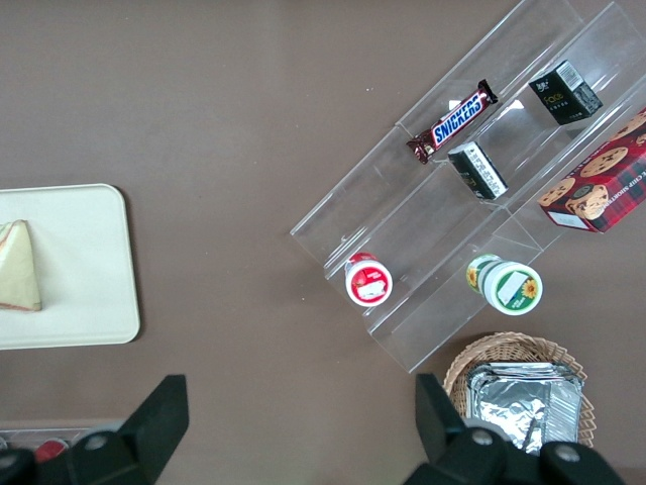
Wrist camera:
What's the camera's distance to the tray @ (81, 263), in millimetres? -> Roughly 634 millimetres.
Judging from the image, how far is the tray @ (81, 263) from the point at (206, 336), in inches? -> roughly 8.9 inches
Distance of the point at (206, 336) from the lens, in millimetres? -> It's about 650 millimetres away.
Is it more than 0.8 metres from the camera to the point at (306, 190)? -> No.
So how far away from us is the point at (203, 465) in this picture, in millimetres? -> That's 678 millimetres.
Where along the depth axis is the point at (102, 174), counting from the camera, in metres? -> 0.613 metres or so.
